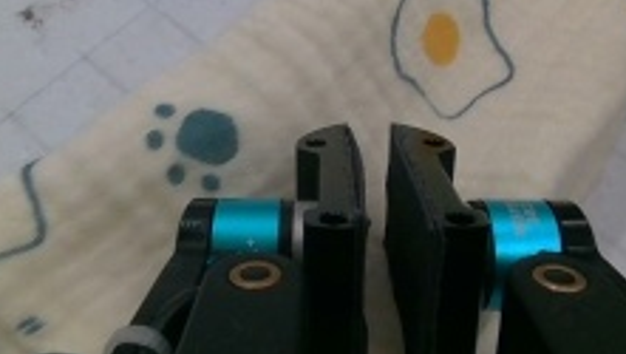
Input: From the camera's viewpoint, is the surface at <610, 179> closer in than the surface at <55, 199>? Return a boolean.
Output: False
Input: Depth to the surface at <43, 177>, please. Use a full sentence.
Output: The surface at <43, 177> has a depth from the camera of 0.091 meters.
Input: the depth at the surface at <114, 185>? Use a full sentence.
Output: By my estimate, the surface at <114, 185> is 0.094 meters from the camera.
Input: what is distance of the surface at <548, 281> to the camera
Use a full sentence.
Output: The camera sees the surface at <548, 281> at a depth of 0.070 meters.
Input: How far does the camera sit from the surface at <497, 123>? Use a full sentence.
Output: The distance from the camera to the surface at <497, 123> comes out to 0.116 meters.
